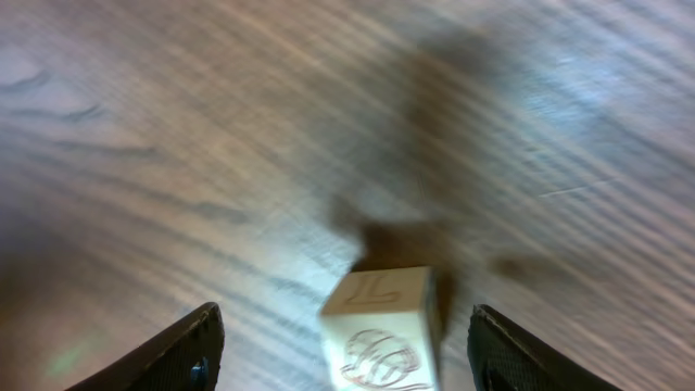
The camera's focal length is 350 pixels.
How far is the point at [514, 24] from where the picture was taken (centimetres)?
About 9.8 cm from the camera.
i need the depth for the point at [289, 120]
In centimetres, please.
It's 12.4 cm away.
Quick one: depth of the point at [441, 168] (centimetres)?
Roughly 11.2 cm from the viewpoint.
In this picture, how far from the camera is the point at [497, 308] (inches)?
Looks like 4.6 in.
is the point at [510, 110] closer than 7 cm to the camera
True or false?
False
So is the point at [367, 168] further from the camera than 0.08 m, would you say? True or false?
True
